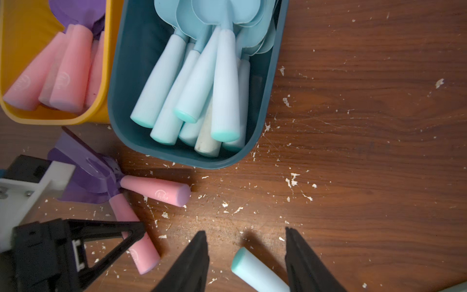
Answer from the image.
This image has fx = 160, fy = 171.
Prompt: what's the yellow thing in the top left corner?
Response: a plastic bin

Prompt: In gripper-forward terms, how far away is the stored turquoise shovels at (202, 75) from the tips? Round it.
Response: around 13 centimetres

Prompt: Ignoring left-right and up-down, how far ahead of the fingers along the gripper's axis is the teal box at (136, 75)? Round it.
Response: around 15 centimetres

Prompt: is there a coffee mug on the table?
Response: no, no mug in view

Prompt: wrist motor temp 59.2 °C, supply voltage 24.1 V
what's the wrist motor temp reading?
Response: 59.2 °C

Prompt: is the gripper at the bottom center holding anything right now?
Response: It doesn't look like it has a grip yet; its open fingers are on either side of a pale turquoise handle.

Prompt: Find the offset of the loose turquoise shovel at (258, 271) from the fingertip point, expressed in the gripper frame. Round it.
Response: right by 2 centimetres, down by 12 centimetres, forward by 5 centimetres

